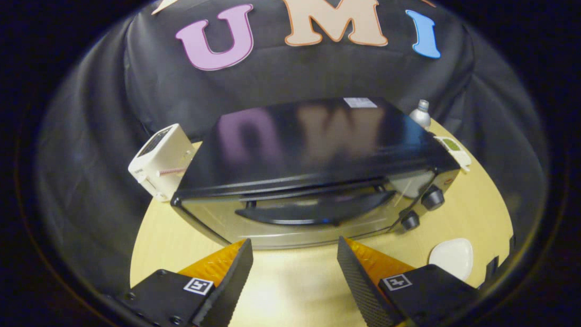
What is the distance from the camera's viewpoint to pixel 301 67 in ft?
1.636

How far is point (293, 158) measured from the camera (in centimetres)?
16.7

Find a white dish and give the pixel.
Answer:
[451, 257]

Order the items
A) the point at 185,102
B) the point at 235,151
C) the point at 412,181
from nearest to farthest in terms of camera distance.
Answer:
the point at 412,181 → the point at 235,151 → the point at 185,102

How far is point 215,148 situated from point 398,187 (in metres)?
0.215

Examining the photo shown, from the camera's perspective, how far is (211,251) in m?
0.278

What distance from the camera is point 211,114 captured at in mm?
641

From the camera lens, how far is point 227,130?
0.793ft

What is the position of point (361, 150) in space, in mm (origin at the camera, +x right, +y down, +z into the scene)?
(70, -16, 163)

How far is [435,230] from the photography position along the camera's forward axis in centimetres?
23.6

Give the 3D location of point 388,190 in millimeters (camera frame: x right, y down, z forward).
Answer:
(96, 28, 148)

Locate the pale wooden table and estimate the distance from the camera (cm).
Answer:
(293, 301), 18.9 cm

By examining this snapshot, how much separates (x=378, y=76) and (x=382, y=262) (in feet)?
2.154

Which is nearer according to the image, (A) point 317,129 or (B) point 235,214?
(B) point 235,214

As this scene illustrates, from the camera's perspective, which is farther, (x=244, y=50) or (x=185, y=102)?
(x=185, y=102)

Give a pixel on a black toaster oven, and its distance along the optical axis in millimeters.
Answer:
(314, 152), 170 millimeters

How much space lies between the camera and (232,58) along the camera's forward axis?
0.466 m

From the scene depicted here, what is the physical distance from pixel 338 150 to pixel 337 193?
0.173 feet

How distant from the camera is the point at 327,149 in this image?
0.171 meters

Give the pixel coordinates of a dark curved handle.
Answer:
(314,211)

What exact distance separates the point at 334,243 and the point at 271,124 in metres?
0.245
